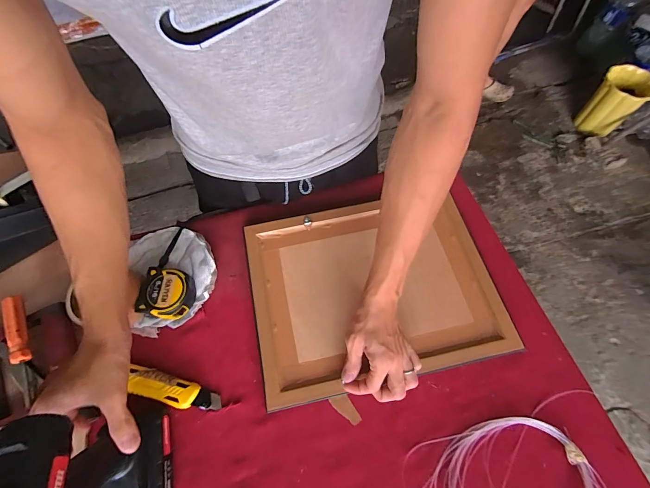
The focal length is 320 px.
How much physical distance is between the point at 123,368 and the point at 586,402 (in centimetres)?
54.9

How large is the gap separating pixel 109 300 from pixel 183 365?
0.16 metres

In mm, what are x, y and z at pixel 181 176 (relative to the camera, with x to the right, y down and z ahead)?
(-777, -363, 1736)

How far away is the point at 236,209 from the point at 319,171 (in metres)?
0.16

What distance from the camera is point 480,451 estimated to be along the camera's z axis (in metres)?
0.39

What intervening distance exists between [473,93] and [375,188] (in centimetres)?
25.2

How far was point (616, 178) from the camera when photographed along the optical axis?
161.0 cm

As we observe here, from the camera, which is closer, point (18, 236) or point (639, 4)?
point (18, 236)

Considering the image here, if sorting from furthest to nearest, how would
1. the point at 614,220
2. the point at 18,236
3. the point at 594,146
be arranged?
the point at 594,146 → the point at 614,220 → the point at 18,236

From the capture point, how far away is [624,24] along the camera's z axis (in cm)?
171.1

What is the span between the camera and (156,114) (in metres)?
1.18

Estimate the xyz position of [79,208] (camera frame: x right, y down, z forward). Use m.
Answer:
(-0.243, -0.036, 0.318)

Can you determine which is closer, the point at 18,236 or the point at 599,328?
the point at 18,236

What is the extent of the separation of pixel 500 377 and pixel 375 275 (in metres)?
0.23

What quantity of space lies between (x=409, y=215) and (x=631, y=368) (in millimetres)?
1392

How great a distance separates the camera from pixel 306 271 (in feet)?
1.62

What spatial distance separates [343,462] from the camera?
1.300ft

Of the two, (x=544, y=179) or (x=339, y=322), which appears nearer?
(x=339, y=322)

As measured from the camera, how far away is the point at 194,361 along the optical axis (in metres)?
0.45

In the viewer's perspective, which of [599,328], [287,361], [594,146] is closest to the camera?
[287,361]

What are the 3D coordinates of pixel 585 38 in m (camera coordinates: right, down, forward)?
(1.646, -1.294, 2.022)

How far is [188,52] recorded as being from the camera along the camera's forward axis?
0.21 meters

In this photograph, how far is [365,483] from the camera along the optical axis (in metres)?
0.38
